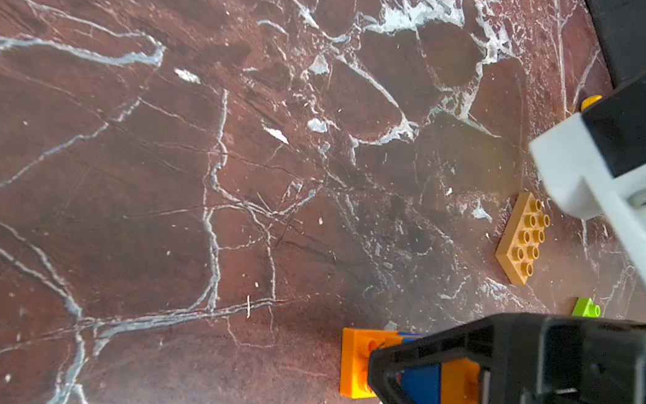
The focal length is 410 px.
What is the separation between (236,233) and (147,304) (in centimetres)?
4.8

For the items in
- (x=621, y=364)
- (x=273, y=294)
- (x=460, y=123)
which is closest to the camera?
(x=621, y=364)

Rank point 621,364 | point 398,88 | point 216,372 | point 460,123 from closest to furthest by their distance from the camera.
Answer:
point 621,364
point 216,372
point 398,88
point 460,123

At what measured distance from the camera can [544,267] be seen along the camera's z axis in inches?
14.70

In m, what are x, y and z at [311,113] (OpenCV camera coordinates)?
(-0.007, -0.043, 0.222)

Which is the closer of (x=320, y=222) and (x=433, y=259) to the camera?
(x=320, y=222)

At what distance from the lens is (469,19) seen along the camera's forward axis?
337mm

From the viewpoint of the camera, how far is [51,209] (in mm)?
136

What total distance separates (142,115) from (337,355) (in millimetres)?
144

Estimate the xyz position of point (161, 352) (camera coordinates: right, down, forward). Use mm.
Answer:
(-65, 56, 154)

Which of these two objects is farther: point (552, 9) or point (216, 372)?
point (552, 9)

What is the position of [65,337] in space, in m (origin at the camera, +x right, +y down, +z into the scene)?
(-0.091, 0.045, 0.133)

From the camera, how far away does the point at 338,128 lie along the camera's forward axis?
0.23m

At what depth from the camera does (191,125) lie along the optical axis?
0.17 m

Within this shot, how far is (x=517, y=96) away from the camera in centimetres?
37.3

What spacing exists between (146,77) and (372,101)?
0.14m

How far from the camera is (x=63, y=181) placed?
139mm

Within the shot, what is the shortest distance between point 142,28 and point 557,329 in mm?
180

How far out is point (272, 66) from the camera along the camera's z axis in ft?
0.68

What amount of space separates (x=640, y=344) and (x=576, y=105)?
0.40 meters

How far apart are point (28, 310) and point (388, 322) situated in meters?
0.18

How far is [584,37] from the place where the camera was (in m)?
0.49

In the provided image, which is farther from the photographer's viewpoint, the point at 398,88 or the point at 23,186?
the point at 398,88
